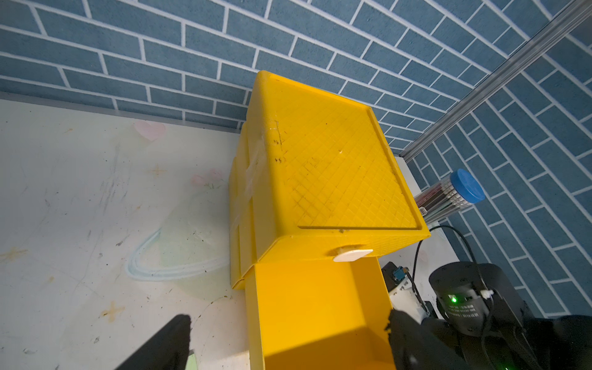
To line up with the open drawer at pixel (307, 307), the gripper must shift right.
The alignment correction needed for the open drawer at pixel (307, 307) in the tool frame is 27 mm to the right and 178 mm down.
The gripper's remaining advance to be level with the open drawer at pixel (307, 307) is 138 mm.
